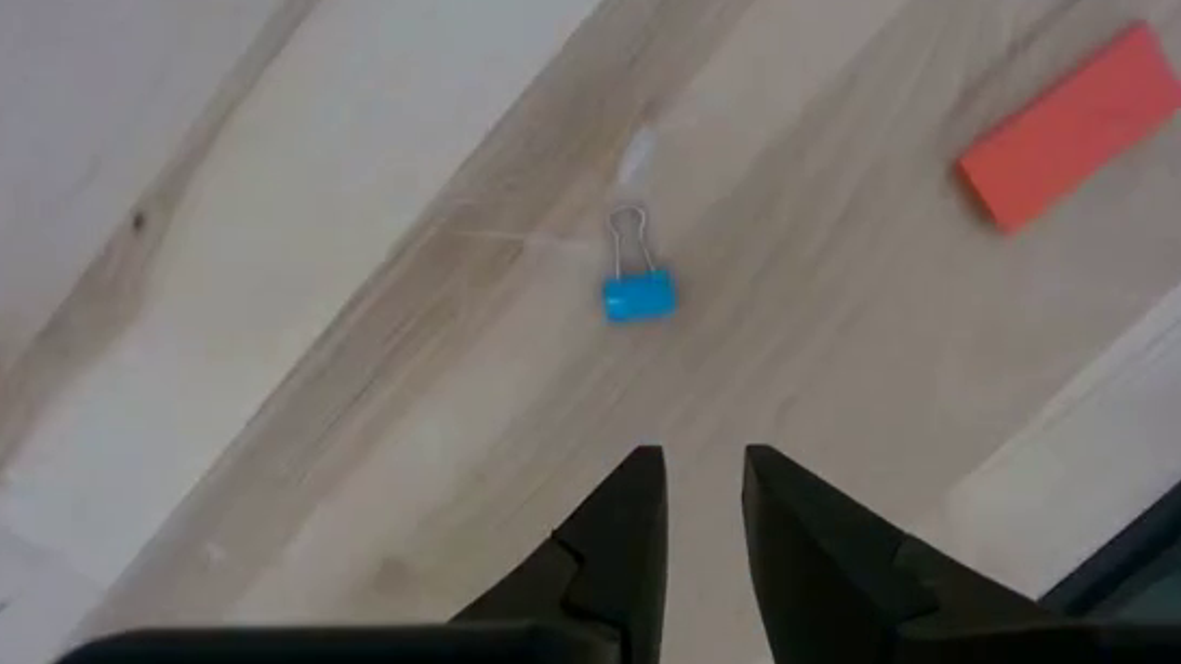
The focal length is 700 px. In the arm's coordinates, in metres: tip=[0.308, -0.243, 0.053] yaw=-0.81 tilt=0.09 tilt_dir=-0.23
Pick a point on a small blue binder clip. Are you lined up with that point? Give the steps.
Small blue binder clip: at (637, 295)
Spot straight below the gripper: (658, 360)
Offset right in the picture ~ -0.005 m
Offset up in the picture ~ 0.016 m
Picture right, in the arm's axes = (cos(yaw), sin(yaw)) = (cos(-0.81), sin(-0.81)) = (0.689, -0.724)
Picture up, in the arm's axes = (-sin(yaw), cos(yaw)) = (0.724, 0.689)
Move = offset right * picture right + offset up * picture up = -0.005 * (0.689, -0.724) + 0.016 * (0.724, 0.689) = (0.008, 0.015) m
Goal = tip + move = (0.308, -0.243) + (0.008, 0.015) = (0.316, -0.228) m
Distance to move = sqrt(0.008**2 + 0.015**2) = 0.017 m
Lined up (within 0.02 m)? 0.017 < 0.02, so yes
